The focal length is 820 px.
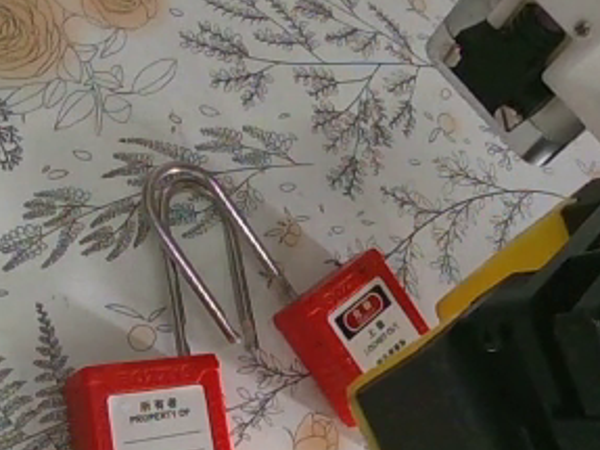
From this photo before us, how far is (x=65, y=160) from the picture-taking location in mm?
249

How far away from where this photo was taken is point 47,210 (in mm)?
242

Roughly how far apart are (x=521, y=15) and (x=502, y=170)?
0.598 feet

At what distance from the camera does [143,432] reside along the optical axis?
214 millimetres

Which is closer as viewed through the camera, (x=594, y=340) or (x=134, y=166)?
(x=594, y=340)

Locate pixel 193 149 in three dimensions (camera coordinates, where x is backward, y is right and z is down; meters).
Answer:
(-0.272, -0.035, -0.025)

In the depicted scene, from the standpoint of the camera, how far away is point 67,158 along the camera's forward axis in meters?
0.25

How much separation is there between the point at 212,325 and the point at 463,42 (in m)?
0.12

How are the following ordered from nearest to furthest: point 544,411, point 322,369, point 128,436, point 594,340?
point 594,340
point 544,411
point 128,436
point 322,369

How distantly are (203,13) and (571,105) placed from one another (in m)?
0.17

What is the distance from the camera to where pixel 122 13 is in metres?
0.27

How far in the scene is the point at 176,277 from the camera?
25.4 centimetres

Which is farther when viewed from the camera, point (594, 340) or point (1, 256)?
point (1, 256)

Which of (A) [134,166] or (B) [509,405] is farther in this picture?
(A) [134,166]

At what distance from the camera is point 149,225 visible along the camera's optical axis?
0.839 ft

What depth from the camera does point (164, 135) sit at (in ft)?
0.88

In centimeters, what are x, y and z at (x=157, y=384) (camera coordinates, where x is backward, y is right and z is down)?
(-22.0, -3.8, 4.3)

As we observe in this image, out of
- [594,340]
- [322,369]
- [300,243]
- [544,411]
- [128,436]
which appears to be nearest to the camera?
[594,340]

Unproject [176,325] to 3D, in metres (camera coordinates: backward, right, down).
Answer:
(-0.248, -0.037, 0.030)

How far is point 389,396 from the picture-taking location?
0.19 meters

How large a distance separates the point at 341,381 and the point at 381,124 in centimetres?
11.0

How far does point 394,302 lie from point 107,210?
0.313 ft

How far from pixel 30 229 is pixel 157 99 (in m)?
0.06
